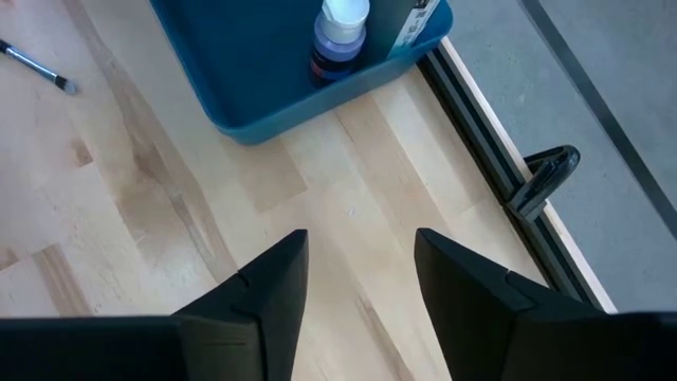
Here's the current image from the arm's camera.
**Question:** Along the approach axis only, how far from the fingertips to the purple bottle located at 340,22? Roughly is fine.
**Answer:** 5 inches.

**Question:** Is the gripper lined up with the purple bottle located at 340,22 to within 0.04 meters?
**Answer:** No

